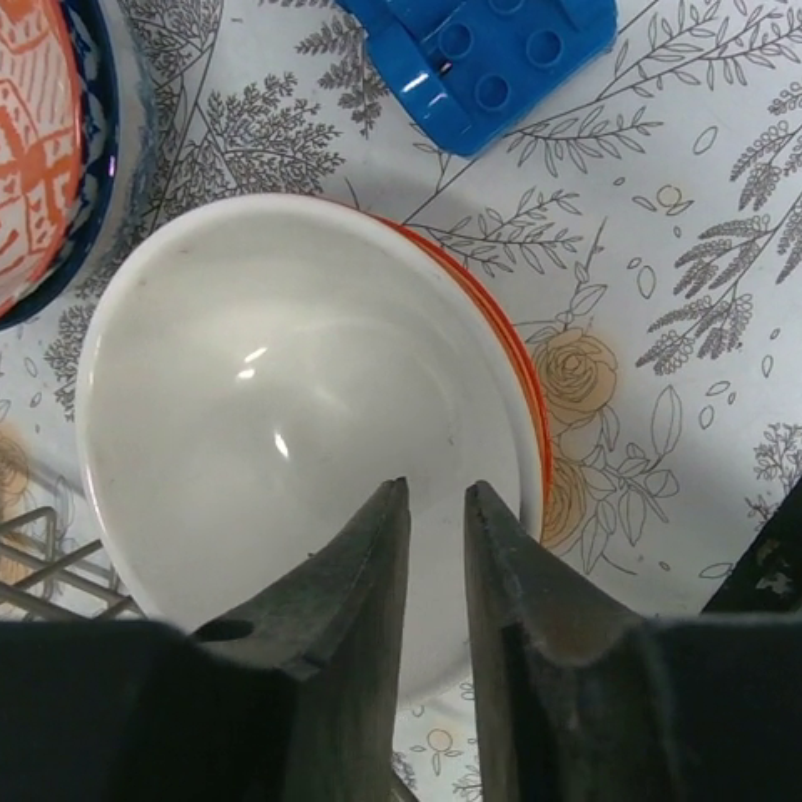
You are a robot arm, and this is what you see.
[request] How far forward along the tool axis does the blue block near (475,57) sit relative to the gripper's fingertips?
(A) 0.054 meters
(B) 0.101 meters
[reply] (B) 0.101 meters
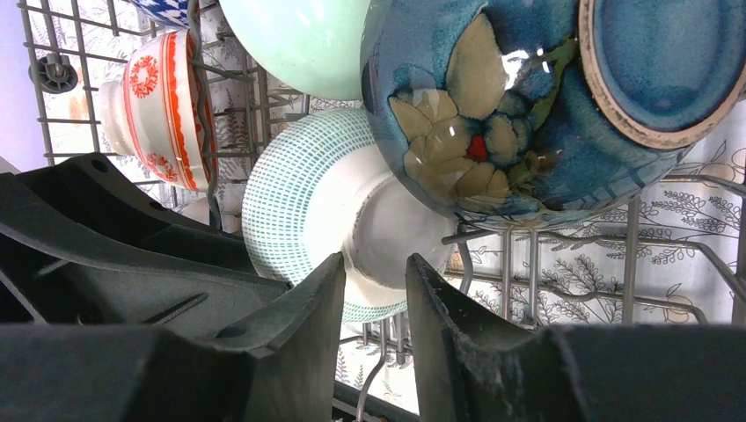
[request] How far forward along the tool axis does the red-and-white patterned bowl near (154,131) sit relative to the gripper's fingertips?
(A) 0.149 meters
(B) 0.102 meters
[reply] (B) 0.102 meters
